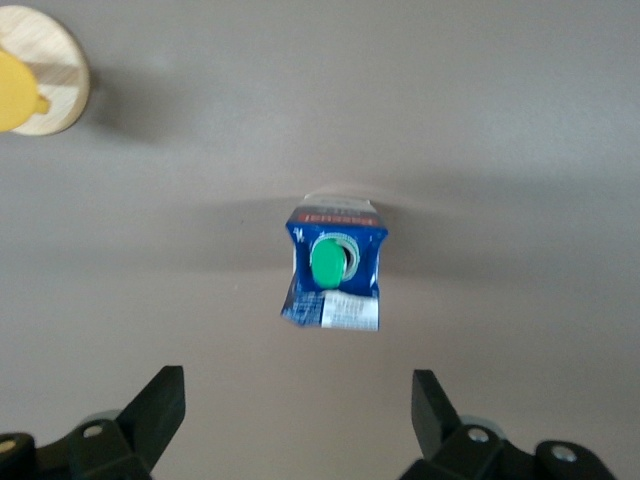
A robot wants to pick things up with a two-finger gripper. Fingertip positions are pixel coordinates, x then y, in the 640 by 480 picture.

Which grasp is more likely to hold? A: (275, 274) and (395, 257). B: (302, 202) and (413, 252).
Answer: A

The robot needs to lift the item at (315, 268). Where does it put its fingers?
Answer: [[281, 263], [391, 270]]

